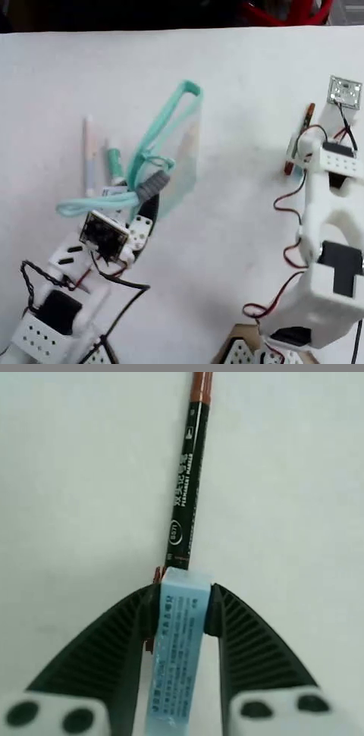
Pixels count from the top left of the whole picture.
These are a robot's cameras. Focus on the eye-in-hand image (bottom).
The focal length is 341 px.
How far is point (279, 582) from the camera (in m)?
0.17
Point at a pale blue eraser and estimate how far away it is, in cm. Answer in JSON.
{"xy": [176, 653], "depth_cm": 13.0}
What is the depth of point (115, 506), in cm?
17.1
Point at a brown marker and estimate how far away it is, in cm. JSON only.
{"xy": [188, 486], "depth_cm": 16.1}
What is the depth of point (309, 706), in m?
0.08
